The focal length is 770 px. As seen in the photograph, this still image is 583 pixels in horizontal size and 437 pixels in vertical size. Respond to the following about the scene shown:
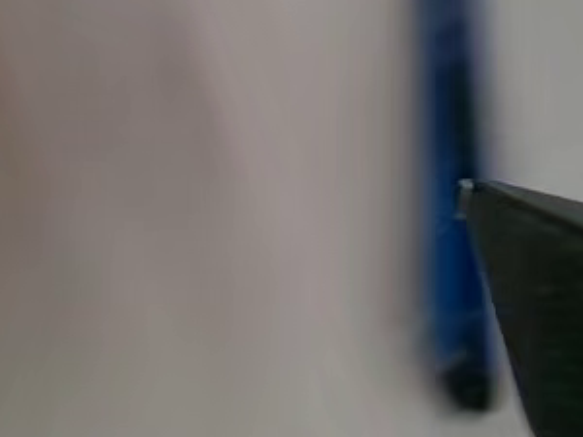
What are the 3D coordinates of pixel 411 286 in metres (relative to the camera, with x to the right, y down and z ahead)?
(0.023, 0.013, 0.161)

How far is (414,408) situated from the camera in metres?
0.152

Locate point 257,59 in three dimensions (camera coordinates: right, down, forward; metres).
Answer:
(-0.008, -0.036, 0.172)

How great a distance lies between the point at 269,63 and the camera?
0.566 feet

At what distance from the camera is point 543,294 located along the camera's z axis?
88mm

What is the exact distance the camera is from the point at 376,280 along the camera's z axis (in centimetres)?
16.1

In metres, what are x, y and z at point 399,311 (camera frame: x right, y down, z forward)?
(0.021, 0.018, 0.159)

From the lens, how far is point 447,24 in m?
0.180

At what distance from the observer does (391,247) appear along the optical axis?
16.3cm

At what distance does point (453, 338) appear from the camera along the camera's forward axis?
159 mm

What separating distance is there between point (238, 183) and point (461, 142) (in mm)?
49

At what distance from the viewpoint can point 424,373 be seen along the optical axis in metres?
0.155

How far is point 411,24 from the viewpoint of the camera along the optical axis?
17.9cm
